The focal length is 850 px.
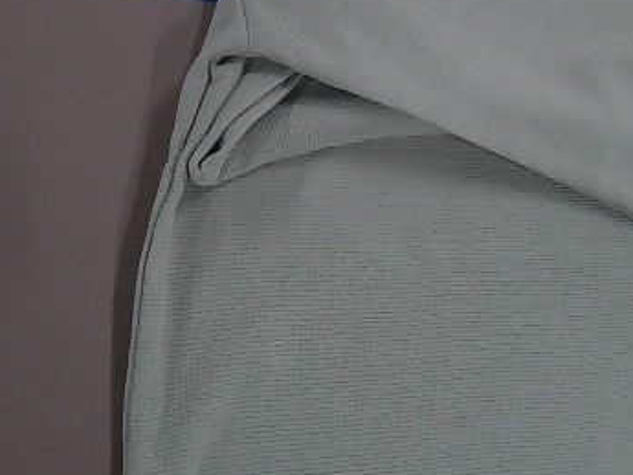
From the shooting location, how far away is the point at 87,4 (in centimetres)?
33.7

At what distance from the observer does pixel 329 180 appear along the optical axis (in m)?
0.359

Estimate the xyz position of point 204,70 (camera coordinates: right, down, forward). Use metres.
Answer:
(-0.044, -0.066, 0.335)

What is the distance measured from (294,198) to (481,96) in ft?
0.321

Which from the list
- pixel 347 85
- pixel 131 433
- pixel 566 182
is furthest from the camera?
pixel 566 182

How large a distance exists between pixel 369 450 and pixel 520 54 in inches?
7.46

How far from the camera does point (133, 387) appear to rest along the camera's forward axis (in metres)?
0.326

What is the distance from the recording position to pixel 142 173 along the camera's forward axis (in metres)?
0.337

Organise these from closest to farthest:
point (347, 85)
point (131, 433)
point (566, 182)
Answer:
point (131, 433) < point (347, 85) < point (566, 182)

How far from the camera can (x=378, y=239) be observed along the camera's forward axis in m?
0.362

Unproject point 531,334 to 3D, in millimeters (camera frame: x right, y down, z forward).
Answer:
(95, 43, 378)

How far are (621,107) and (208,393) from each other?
0.234 meters

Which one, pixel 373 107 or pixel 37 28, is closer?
pixel 37 28

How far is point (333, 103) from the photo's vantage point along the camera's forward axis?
0.353m

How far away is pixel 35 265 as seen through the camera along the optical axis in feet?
1.053

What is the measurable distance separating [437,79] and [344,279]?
0.318ft

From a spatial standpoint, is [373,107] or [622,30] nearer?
[373,107]

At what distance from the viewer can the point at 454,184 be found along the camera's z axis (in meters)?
0.375

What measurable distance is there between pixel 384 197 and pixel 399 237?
1.8cm

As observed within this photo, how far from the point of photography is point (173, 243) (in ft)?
1.102

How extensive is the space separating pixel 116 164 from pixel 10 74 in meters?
0.052

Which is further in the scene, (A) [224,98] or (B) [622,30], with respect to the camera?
(B) [622,30]

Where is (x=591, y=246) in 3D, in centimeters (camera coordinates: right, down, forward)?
(12.8, 0.4, 39.2)
